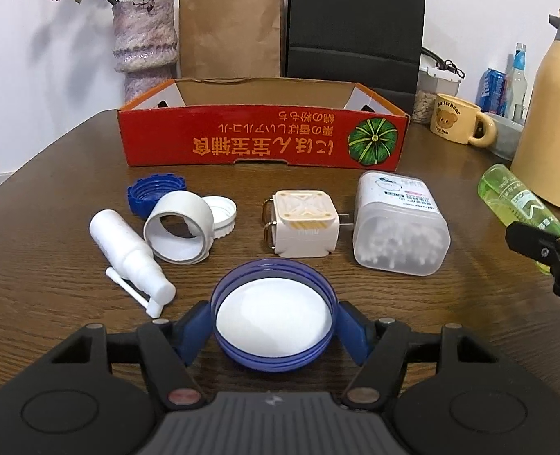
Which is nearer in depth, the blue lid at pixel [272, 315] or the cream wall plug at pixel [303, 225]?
The blue lid.

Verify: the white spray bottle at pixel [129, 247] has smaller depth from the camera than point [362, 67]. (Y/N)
Y.

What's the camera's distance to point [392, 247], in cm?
Approx. 19.1 cm.

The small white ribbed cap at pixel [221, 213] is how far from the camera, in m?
Approx. 0.227 m.

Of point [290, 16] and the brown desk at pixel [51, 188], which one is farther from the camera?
Point [290, 16].

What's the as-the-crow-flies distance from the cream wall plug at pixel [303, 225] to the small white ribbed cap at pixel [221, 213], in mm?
Approx. 67 mm.

